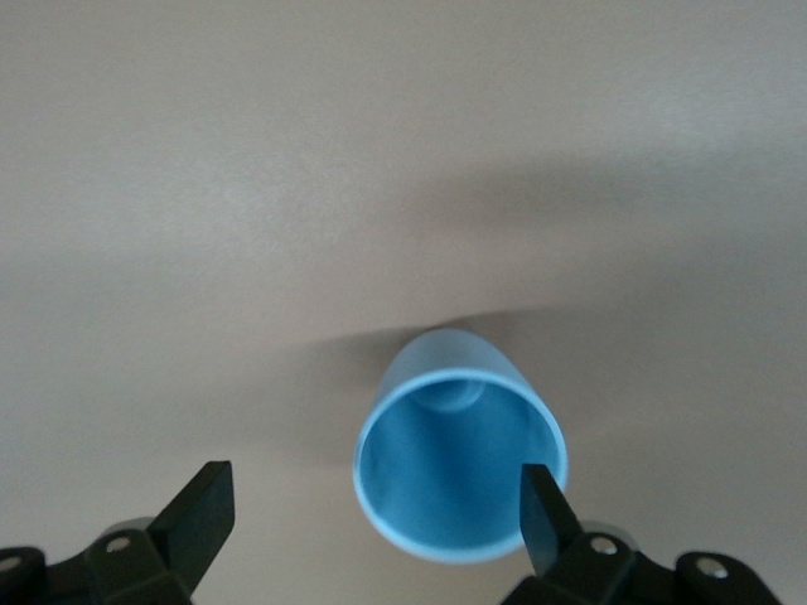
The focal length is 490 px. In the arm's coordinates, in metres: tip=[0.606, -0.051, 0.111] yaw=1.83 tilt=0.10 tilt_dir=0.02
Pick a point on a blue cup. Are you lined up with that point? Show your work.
Blue cup: pixel (455, 422)
Where the gripper would land: (394, 380)
Gap right in the picture ≈ 0.035 m
Gap up in the picture ≈ -0.022 m
Picture right, in the arm's axes = (cos(yaw), sin(yaw)) = (cos(1.83), sin(1.83)) = (-0.256, 0.967)
Picture up, in the arm's axes = (-sin(yaw), cos(yaw)) = (-0.967, -0.256)
Move = gap right × picture right + gap up × picture up = 0.035 × (-0.256, 0.967) + (-0.022) × (-0.967, -0.256) = (0.012, 0.039) m
Goal = tip + move = (0.606, -0.051) + (0.012, 0.039) = (0.618, -0.012) m
Length of the move = √(0.012² + 0.039²) = 0.041 m
Lined up (within 0.02 m)? 0.041 ≥ 0.02, so no
